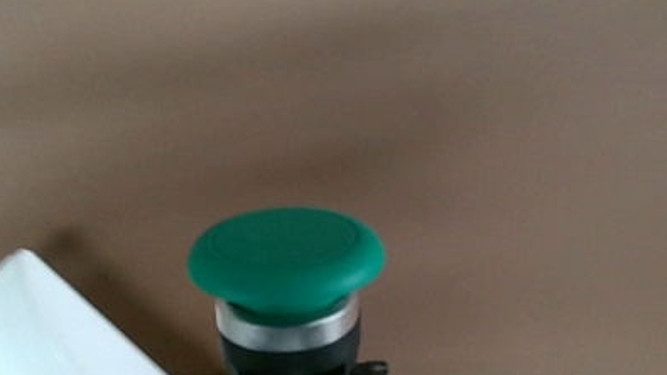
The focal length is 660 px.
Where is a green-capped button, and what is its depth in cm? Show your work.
Position in the image: (282, 262)
Edges: (188, 266), (382, 266)
Apparent size = 382 - 188 = 194 px
Actual size: about 3.9 cm
Distance from the camera = focal length * actual size / apparent size = 660 * 3.9 / 194 = 13.3 cm
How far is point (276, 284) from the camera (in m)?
0.124
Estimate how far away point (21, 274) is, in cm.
43.3
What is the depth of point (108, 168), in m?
0.459
